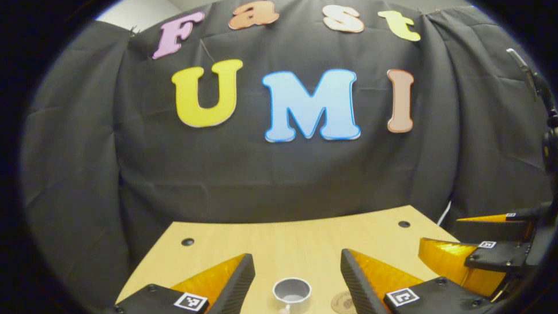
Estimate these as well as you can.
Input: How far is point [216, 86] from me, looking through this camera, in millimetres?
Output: ~755 millimetres
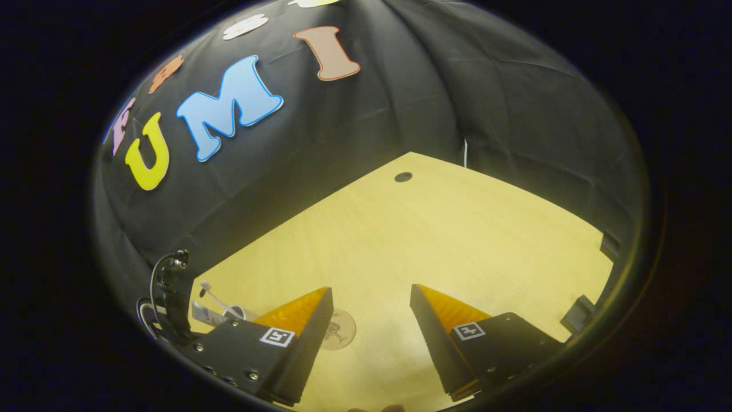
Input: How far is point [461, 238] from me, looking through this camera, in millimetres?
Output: ~272 millimetres
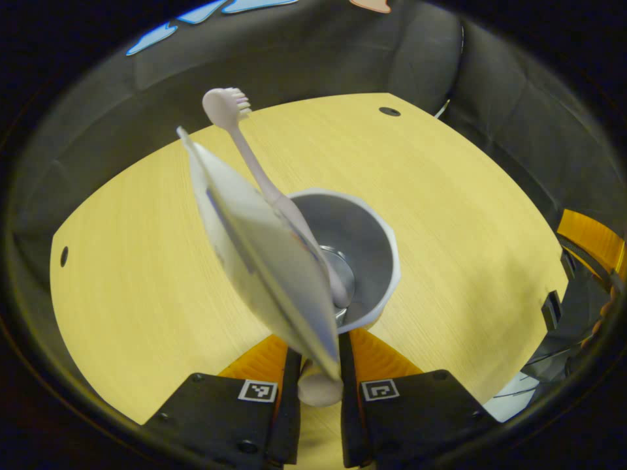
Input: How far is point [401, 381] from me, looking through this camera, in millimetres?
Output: ~57 millimetres
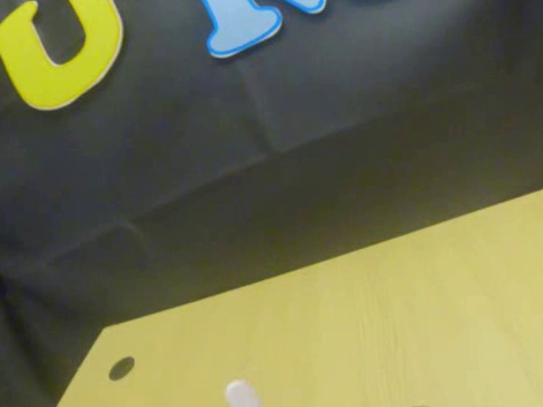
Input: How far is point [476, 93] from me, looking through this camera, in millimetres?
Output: ~421 millimetres
